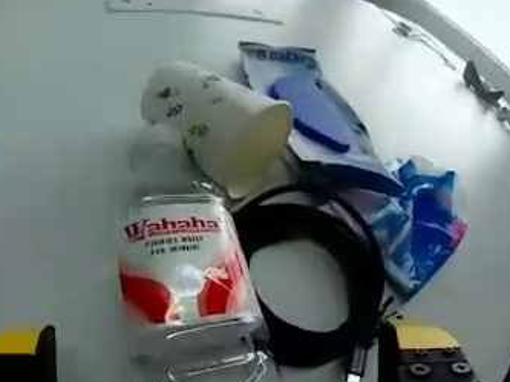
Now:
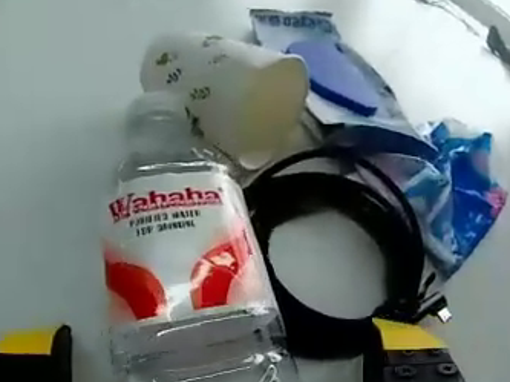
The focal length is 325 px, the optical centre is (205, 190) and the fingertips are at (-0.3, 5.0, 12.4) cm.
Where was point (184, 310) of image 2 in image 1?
[191, 317]
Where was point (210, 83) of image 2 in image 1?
[208, 122]
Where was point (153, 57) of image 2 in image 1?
[156, 89]
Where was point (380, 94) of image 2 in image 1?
[354, 131]
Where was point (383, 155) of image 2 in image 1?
[354, 191]
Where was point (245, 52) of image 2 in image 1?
[240, 96]
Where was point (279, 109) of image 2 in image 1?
[265, 148]
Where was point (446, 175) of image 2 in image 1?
[408, 211]
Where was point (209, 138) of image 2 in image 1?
[202, 168]
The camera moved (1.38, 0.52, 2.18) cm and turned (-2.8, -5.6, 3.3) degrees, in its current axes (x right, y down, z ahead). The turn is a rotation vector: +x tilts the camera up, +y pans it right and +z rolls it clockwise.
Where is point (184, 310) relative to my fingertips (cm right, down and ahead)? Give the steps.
In image 1: (191, 317)
Lens distortion: small
Without the rotation = (191, 317) rotated by (2.8, 5.6, -3.3) degrees = (230, 299)
Parallax in x = 230 − 184 = 46 px
Pixels from centre = 230 − 205 = 25 px
Depth = (focal length × move right − pixels from centre × move ahead) ÷ parallax = (325 × 1.38 − 25 × 2.18) ÷ 46 = (448.5 − 54.5) ÷ 46 = 394 ÷ 46 = 8.6 cm
Right of the camera = (x − centre x) × depth ÷ focal length = (184 − 205) × 8.6 ÷ 325 = -0.6 cm
Down from the camera = (y − centre y) × depth ÷ focal length = (310 − 190) × 8.6 ÷ 325 = 3.2 cm
From the fingertips = (right, down, depth) − fingertips = (-0.6, 3.2, 8.6) − (-0.3, 5.0, 12.4) = (-0.3, -1.8, -3.8) cm
Between the fingers? maybe
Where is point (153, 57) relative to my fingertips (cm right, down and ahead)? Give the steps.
In image 1: (156, 89)
Lens distortion: small
Without the rotation = (156, 89) rotated by (2.8, 5.6, -3.3) degrees = (181, 75)
Parallax in x = 181 − 153 = 28 px
Pixels from centre = 181 − 205 = -24 px
Depth = (focal length × move right − pixels from centre × move ahead) ÷ parallax = (325 × 1.38 − (-24) × 2.18) ÷ 28 = (448.5 − (-52.32)) ÷ 28 = 500.82 ÷ 28 = 17.9 cm
Right of the camera ≈ -3.0 cm
Down from the camera ≈ -7.8 cm
From the fingertips = (right, down, depth) − fingertips = (-3.0, -7.8, 17.9) − (-0.3, 5.0, 12.4) = (-2.7, -12.8, 5.5) cm
Between the fingers? no
